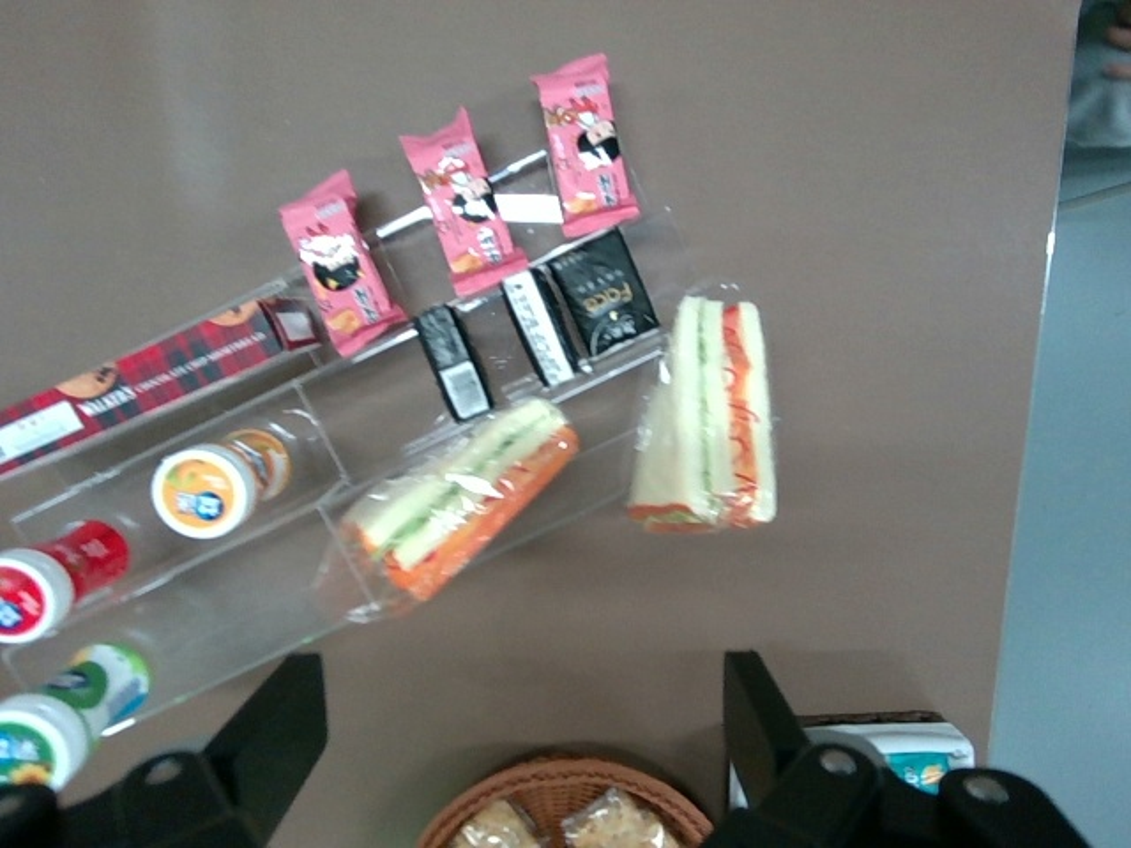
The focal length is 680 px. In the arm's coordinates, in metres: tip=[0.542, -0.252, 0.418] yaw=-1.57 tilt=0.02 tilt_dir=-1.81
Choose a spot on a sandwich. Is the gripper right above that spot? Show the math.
Sandwich: pixel (704, 460)
Going straight down, the gripper lands at: (550, 460)
Gap right in the image ≈ 0.078 m
Gap up in the image ≈ 0.009 m
Image right, in the arm's axes = (cos(yaw), sin(yaw)) = (cos(-1.57), sin(-1.57)) = (0.001, -1.000)
Image up, in the arm's axes = (-sin(yaw), cos(yaw)) = (1.000, 0.001)
Move = gap right × image right + gap up × image up = 0.078 × (0.001, -1.000) + 0.009 × (1.000, 0.001) = (0.009, -0.078) m
New position = tip + move = (0.542, -0.252) + (0.009, -0.078) = (0.551, -0.330) m
Length of the move = √(0.009² + (-0.078)²) = 0.079 m
Lined up (within 0.02 m)? 0.079 ≥ 0.02, so no
